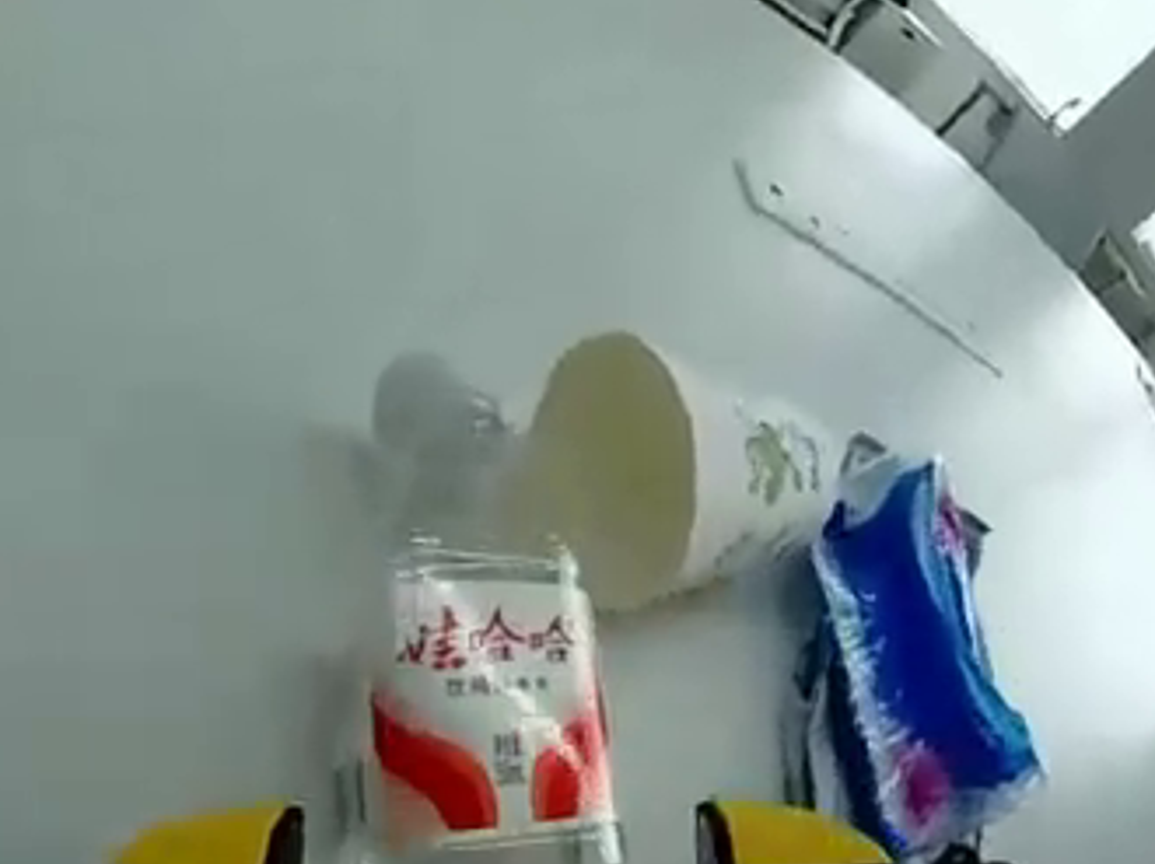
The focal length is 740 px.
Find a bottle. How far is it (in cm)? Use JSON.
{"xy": [484, 862], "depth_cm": 11.6}
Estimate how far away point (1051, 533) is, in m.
0.418
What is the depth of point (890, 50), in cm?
256.8
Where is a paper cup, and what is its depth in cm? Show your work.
Pixel: (677, 477)
Endpoints: (615, 606), (717, 383)
Span in the image = sqrt((717 - 615)**2 + (606 - 383)**2) = 245 px
Actual span ~ 6.3 cm
Depth = focal length * actual span / span in the image = 740 * 6.3 / 245 = 19.0 cm
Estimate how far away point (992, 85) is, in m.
2.600
